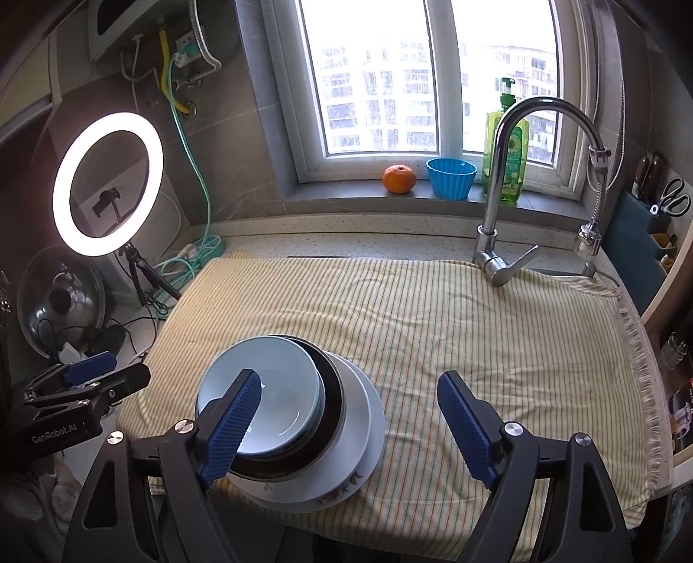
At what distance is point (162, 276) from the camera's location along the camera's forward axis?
515 mm

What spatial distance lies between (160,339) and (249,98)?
0.526 meters

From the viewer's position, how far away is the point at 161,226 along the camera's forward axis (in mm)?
609

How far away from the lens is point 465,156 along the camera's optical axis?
0.555 meters

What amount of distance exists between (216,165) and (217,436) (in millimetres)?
680

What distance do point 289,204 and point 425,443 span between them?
1.893ft

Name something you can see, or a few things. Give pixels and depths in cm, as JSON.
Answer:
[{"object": "faucet", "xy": [492, 191], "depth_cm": 33.7}, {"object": "towel", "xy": [432, 329], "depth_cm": 36.3}]

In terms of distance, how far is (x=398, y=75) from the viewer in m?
0.449

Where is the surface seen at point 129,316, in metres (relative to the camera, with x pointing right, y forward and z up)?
(-0.576, 0.534, -0.042)

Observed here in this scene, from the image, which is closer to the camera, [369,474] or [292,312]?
[369,474]

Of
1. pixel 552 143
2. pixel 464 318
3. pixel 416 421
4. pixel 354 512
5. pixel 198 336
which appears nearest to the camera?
pixel 354 512

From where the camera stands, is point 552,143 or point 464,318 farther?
point 552,143

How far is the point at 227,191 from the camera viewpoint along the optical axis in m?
0.612

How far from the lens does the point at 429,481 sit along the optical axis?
0.756ft

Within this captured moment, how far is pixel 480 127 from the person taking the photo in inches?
19.58

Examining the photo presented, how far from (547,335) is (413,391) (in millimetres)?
229

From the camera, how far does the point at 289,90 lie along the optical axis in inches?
19.29

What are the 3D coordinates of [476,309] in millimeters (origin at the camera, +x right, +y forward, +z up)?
(197, 376, -14)
